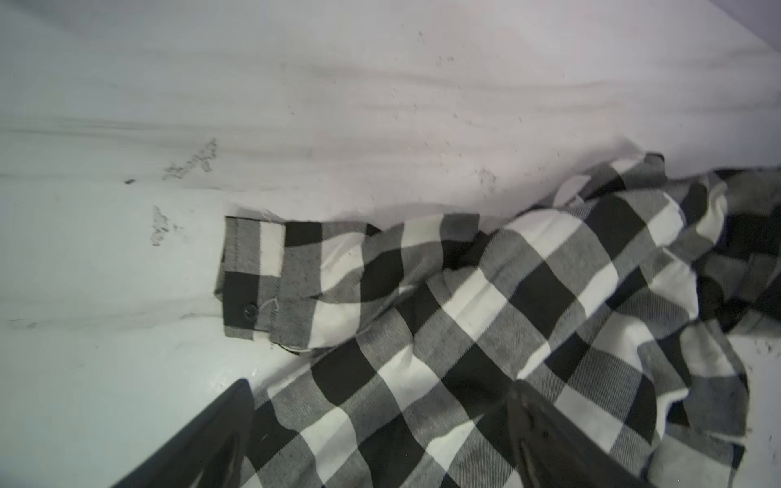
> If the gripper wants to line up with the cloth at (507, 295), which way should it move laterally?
Right.
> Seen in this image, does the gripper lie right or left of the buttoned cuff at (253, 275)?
Right.
